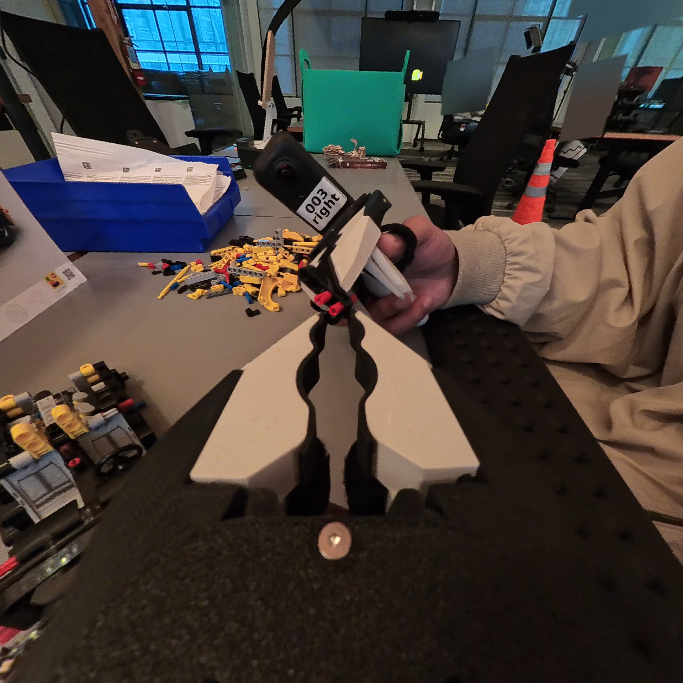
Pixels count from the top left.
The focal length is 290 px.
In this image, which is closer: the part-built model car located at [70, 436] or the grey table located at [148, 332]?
the part-built model car
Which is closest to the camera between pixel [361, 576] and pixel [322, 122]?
pixel [361, 576]
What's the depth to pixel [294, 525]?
5.2cm
